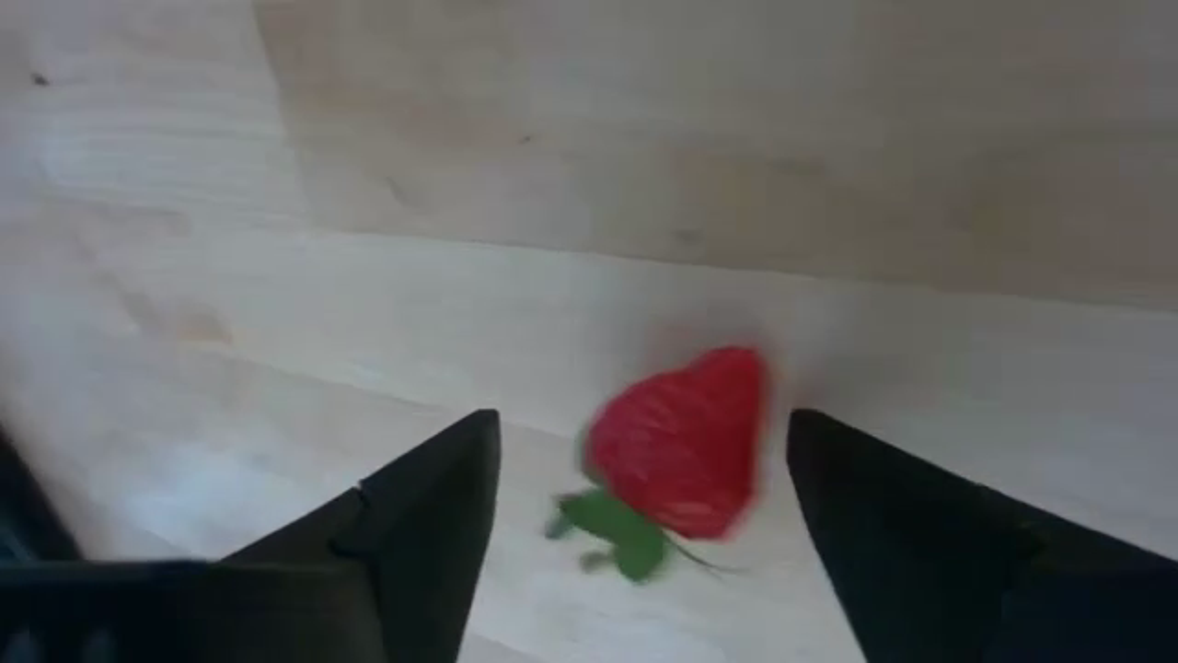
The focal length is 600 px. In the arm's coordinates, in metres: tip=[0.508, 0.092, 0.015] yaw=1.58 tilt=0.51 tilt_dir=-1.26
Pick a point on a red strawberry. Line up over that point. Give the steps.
Red strawberry: pixel (672, 431)
Going straight down, the gripper lands at: (649, 441)
Offset right in the image ≈ 0.007 m
Offset up in the image ≈ 0.009 m
Image right, in the arm's axes = (cos(yaw), sin(yaw)) = (cos(1.58), sin(1.58)) = (-0.009, 1.000)
Image up, in the arm's axes = (-sin(yaw), cos(yaw)) = (-1.000, -0.009)
Move = offset right × image right + offset up × image up = 0.007 × (-0.009, 1.000) + 0.009 × (-1.000, -0.009) = (-0.009, 0.007) m
Goal = tip + move = (0.508, 0.092) + (-0.009, 0.007) = (0.499, 0.099) m
Length of the move = √((-0.009)² + 0.007²) = 0.011 m
Lined up to begin with (within 0.02 m)? 0.011 < 0.02, so yes
